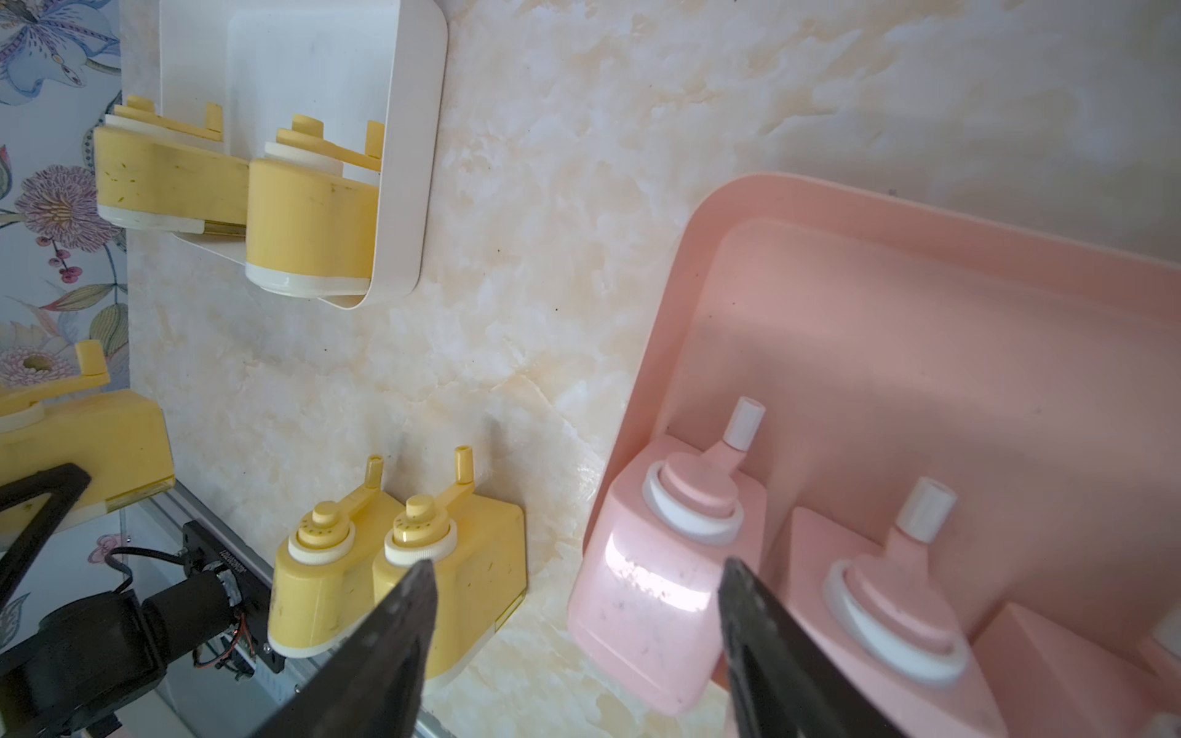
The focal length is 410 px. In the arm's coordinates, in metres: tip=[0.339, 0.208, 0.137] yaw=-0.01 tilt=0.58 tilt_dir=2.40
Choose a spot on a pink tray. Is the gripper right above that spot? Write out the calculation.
Pink tray: pixel (961, 349)
Spot straight below the gripper: (646, 501)
Gap right in the picture ≈ 0.100 m
Gap up in the picture ≈ 0.047 m
Picture right, in the arm's axes = (cos(yaw), sin(yaw)) = (cos(-0.01), sin(-0.01)) = (1.000, -0.010)
Picture up, in the arm's axes = (-sin(yaw), cos(yaw)) = (0.010, 1.000)
Move = gap right × picture right + gap up × picture up = 0.100 × (1.000, -0.010) + 0.047 × (0.010, 1.000) = (0.100, 0.046) m
New position = tip + move = (0.339, 0.208) + (0.100, 0.046) = (0.439, 0.254) m
Distance to move = √(0.100² + 0.046²) = 0.110 m
Lined up (within 0.02 m)? 0.110 ≥ 0.02, so no
